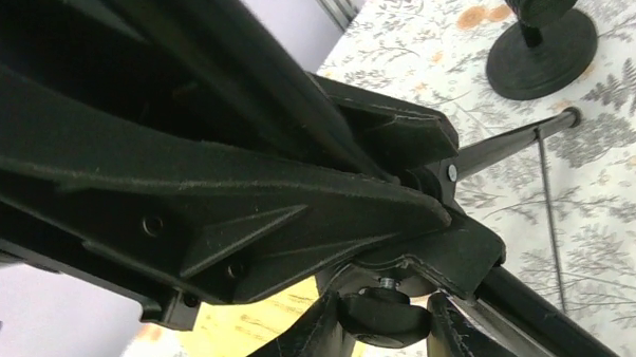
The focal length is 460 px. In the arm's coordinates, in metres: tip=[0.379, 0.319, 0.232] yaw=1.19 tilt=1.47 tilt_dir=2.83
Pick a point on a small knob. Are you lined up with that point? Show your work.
Small knob: at (386, 314)
Going straight down, the gripper lands at: (384, 302)
Error right in the image: about 0.009 m
Error up in the image: about -0.011 m
Image right, in the arm's axes = (cos(yaw), sin(yaw)) = (cos(1.19), sin(1.19)) = (0.372, 0.928)
Image up, in the arm's axes = (-sin(yaw), cos(yaw)) = (-0.928, 0.372)
Move = error right * image right + error up * image up = 0.009 * (0.372, 0.928) + (-0.011) * (-0.928, 0.372) = (0.014, 0.004) m
Goal = tip + move = (0.379, 0.319) + (0.014, 0.004) = (0.393, 0.323) m
Length of the move = sqrt(0.014^2 + 0.004^2) = 0.015 m
Lined up (within 0.02 m)? 0.015 < 0.02, so yes
